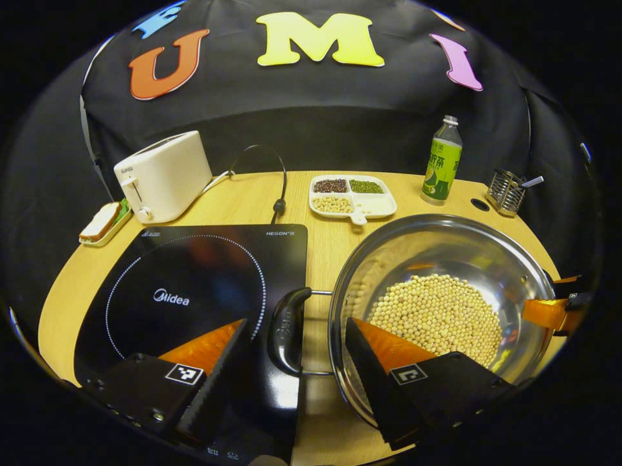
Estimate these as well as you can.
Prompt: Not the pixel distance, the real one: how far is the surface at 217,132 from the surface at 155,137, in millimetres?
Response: Approximately 229 millimetres.

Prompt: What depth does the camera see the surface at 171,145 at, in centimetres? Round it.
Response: 30 centimetres, roughly.

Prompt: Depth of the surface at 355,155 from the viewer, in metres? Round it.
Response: Around 0.55 metres.

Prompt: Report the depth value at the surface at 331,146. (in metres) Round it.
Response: The surface at 331,146 sits about 0.53 metres away.

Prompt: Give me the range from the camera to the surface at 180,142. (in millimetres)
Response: Around 327 millimetres.

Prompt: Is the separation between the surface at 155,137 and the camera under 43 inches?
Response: yes

